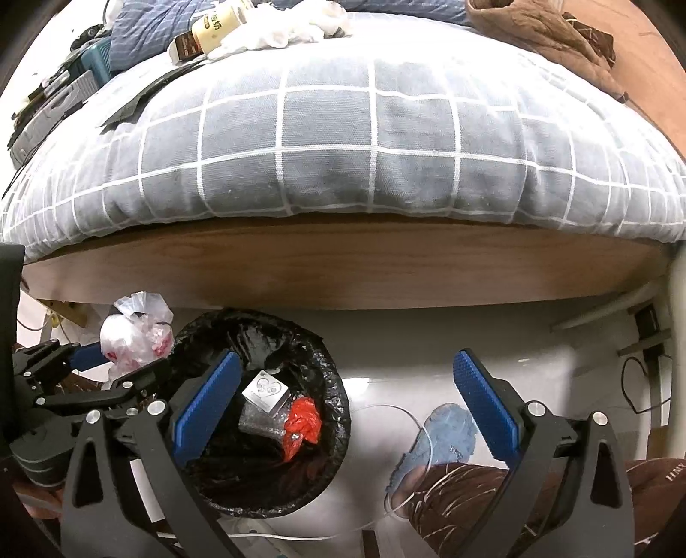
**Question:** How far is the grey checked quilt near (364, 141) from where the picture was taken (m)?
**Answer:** 0.123

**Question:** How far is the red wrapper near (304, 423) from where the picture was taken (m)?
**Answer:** 0.418

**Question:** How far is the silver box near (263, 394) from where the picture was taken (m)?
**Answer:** 0.449

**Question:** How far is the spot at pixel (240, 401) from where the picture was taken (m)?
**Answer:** 0.450

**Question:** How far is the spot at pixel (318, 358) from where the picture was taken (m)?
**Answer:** 0.296

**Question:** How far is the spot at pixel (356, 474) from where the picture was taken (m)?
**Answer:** 0.432

